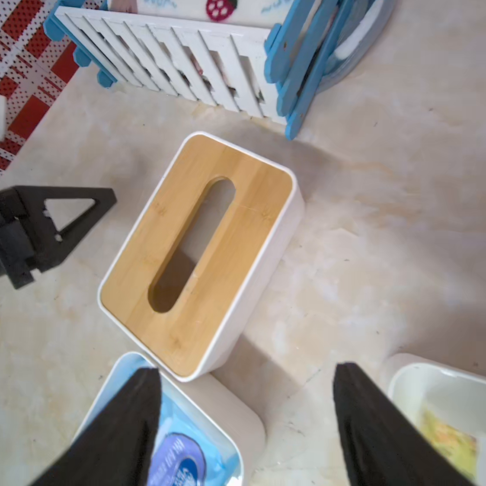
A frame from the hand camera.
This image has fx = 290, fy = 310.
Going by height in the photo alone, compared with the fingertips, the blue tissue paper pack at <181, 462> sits lower.
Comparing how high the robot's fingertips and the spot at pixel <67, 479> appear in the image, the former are higher.
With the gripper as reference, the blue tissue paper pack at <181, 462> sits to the left.
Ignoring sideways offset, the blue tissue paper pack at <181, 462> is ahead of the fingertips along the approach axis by 4.8 cm.
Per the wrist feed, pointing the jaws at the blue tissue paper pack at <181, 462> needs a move down.
